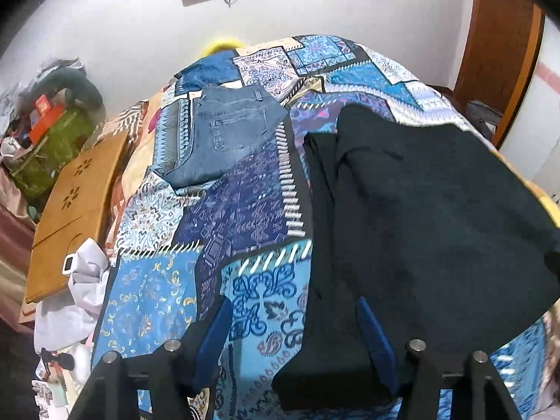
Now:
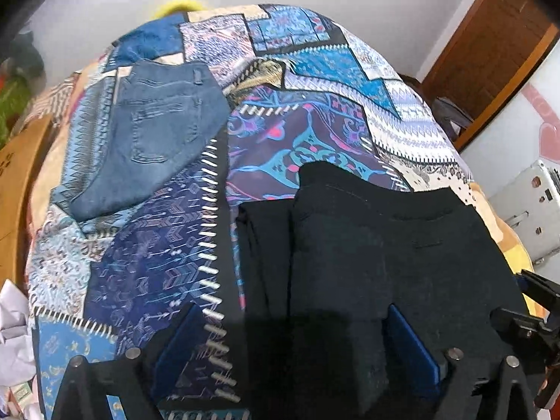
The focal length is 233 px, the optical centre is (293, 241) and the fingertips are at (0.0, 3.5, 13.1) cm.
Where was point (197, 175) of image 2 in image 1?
[272, 141]
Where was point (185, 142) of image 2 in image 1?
[257, 135]
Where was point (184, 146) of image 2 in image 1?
[257, 137]
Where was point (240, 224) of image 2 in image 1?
[306, 147]
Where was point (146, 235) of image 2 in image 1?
[236, 178]
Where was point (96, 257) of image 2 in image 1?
[189, 205]
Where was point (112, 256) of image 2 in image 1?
[205, 200]
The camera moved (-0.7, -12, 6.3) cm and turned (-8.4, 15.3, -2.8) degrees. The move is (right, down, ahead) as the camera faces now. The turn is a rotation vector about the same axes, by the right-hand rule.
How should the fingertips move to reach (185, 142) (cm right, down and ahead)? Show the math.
Same point in image 1: (257, 135)
Lens distortion: noticeable, but triangulation still works here
Without the rotation = (257, 135) rotated by (8.4, -15.3, 2.8) degrees = (190, 75)
Parallax in y = 75 - 142 = -67 px
Pixels from centre = 75 - 241 = -166 px
Depth = (focal length * move down - pixels from centre * move ahead) / parallax = (233 * (-12) - (-166) * 6.3) / (-67) = (-2796 - (-1045.8)) / (-67) = -1750.2 / (-67) = 26.1 cm
Right of the camera: about -14.2 cm
Down from the camera: about -13.0 cm
Offset = (right, down, depth) - fingertips = (-14.2, -13.0, 26.1) - (0.0, 3.5, 13.1) = (-14.2, -16.5, 13.0) cm
Would closing now pinch that exact spot? no
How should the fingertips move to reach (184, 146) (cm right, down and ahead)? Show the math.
Same point in image 1: (257, 137)
Lens distortion: noticeable, but triangulation still works here
Without the rotation = (257, 137) rotated by (8.4, -15.3, 2.8) degrees = (190, 78)
Parallax in y = 78 - 146 = -68 px
Pixels from centre = 78 - 241 = -163 px
Depth = (focal length * move down - pixels from centre * move ahead) / parallax = (233 * (-12) - (-163) * 6.3) / (-68) = (-2796 - (-1026.9)) / (-68) = -1769.1 / (-68) = 26.0 cm
Right of the camera: about -14.2 cm
Down from the camera: about -12.3 cm
Offset = (right, down, depth) - fingertips = (-14.2, -12.3, 26.0) - (0.0, 3.5, 13.1) = (-14.2, -15.8, 12.9) cm
Would closing now pinch that exact spot? no
